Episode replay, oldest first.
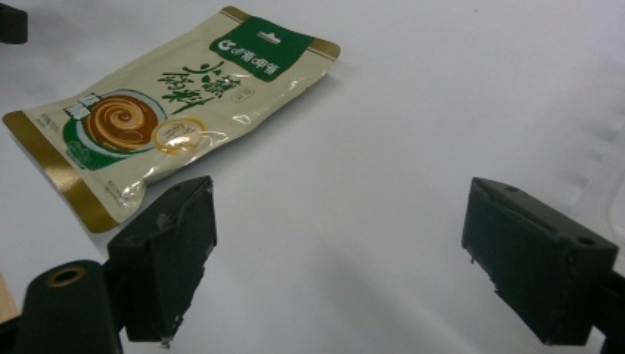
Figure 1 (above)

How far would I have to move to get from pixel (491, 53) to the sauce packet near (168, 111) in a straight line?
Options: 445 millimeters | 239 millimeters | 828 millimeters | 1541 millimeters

239 millimeters

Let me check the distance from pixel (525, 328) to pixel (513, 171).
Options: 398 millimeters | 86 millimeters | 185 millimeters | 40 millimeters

86 millimeters

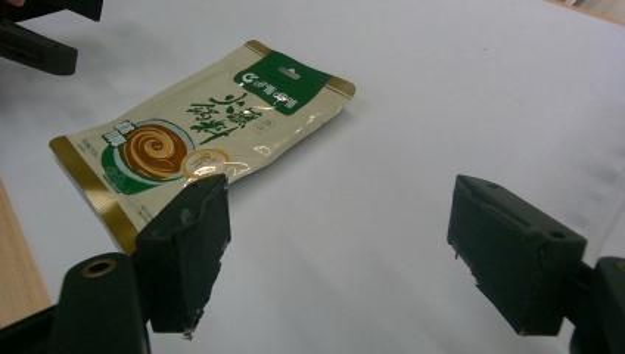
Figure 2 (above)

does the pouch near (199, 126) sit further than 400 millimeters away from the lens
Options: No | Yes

No

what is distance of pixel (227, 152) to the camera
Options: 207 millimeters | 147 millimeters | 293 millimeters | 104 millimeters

207 millimeters

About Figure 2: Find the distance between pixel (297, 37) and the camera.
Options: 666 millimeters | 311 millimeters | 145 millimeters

311 millimeters

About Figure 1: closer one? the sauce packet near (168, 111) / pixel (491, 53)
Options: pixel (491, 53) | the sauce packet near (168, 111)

the sauce packet near (168, 111)

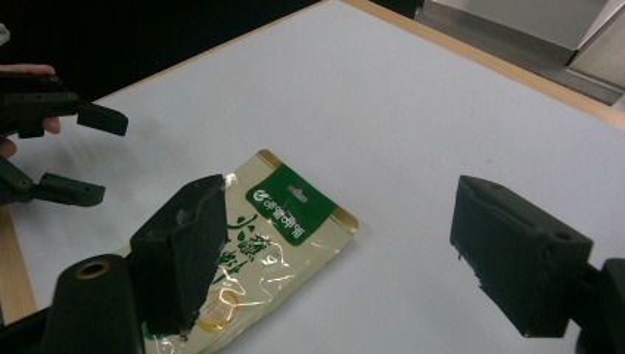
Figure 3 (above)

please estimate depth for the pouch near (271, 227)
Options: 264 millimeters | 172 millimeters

264 millimeters

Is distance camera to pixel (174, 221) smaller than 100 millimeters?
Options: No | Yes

Yes

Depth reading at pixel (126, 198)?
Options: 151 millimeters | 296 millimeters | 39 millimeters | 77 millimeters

296 millimeters

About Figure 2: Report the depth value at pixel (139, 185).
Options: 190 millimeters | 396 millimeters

190 millimeters

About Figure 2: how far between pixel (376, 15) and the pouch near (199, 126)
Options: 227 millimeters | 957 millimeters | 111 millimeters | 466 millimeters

227 millimeters

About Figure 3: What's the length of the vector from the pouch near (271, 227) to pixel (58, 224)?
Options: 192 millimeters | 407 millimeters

192 millimeters

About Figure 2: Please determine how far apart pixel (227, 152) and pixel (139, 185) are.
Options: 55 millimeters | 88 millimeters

55 millimeters

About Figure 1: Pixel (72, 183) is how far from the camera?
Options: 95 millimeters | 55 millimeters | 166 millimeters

166 millimeters

